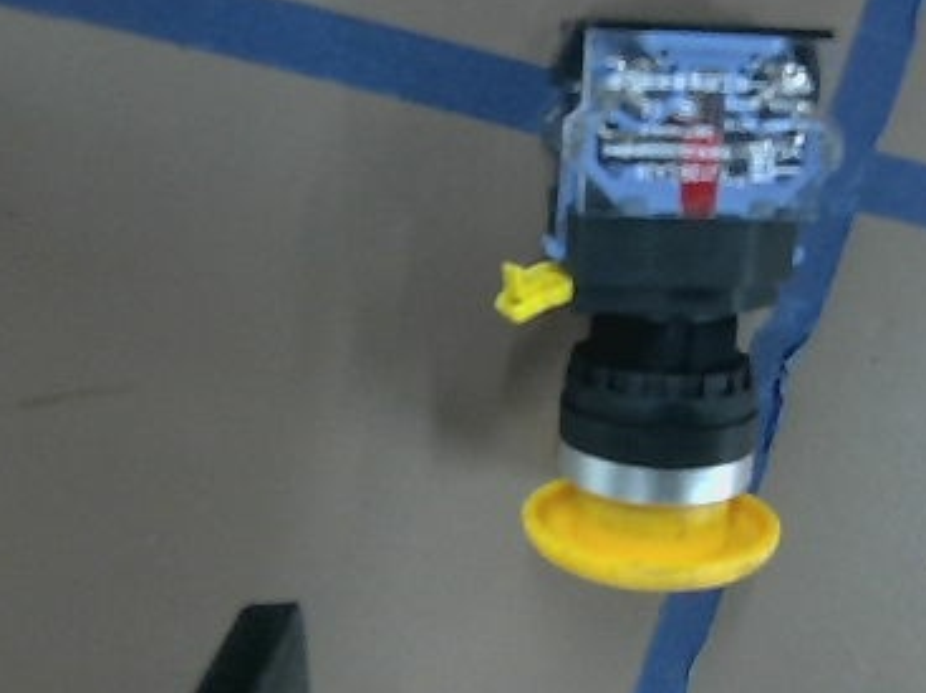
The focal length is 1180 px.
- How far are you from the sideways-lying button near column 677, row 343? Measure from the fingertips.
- 1.6 inches
